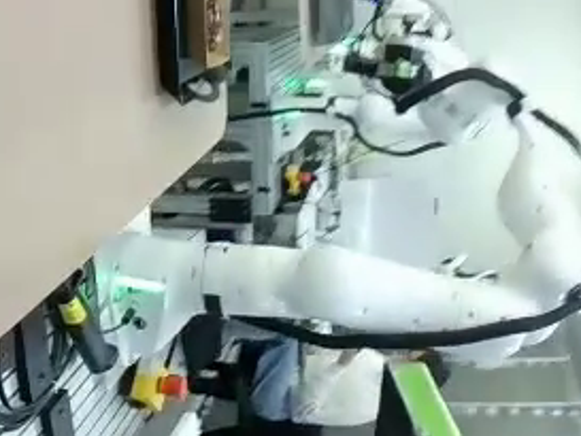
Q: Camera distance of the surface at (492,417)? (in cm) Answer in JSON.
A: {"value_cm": 466.8}
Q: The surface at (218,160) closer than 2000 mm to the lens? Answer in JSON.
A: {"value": false}
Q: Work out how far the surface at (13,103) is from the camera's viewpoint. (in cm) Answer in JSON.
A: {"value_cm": 57.3}
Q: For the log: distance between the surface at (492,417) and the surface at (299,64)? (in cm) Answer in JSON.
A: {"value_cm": 287.9}
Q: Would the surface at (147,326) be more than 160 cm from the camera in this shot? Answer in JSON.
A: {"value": false}
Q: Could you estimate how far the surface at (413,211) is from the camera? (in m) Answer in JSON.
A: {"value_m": 3.163}
